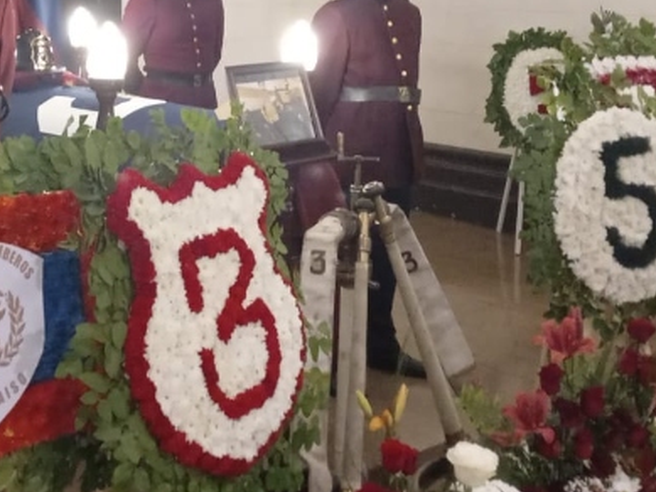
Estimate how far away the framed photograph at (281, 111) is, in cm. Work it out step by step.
Edges: (267, 62), (290, 150)
Physical size ~ 25.8 cm
Size in the image = sqrt((290 - 267)**2 + (150 - 62)**2) = 91 px
Focal length ~ 1140 px
Depth = focal length * physical size / size in the image = 1140 * 25.8 / 91 = 323.2 cm
